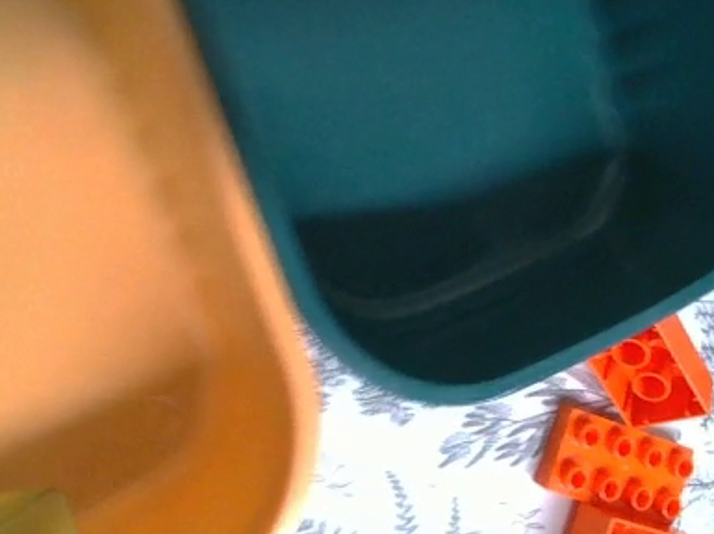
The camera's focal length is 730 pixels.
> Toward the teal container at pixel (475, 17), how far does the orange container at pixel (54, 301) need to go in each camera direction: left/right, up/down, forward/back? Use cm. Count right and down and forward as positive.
+12.1, -9.5, +5.0
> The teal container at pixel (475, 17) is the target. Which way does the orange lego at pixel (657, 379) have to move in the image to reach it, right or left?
left
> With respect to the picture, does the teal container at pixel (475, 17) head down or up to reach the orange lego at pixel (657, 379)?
down
